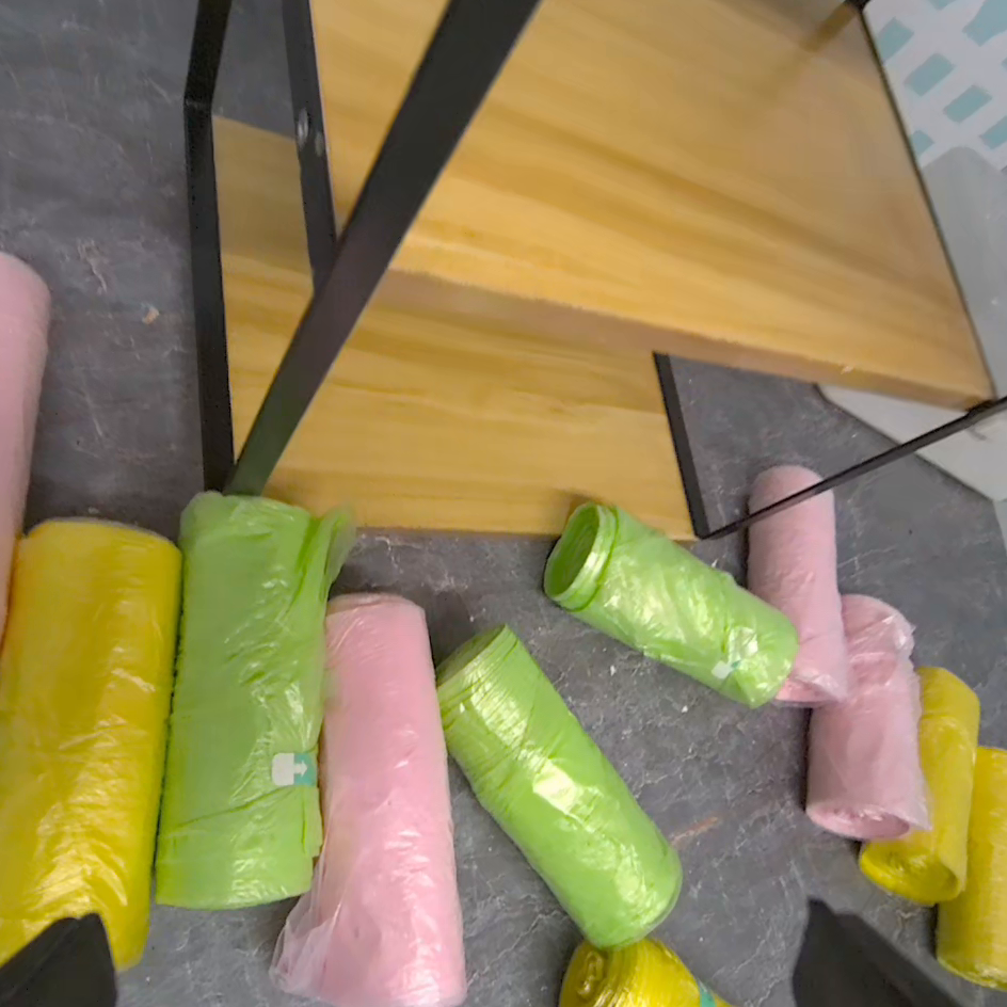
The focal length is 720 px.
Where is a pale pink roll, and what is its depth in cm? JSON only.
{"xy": [374, 931], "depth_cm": 24.4}
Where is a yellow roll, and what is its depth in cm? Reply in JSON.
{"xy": [68, 757], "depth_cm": 21.8}
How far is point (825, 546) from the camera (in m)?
0.430
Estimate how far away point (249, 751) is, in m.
0.240
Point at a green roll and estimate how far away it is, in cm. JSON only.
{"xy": [538, 771], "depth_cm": 29.3}
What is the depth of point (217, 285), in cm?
32.4
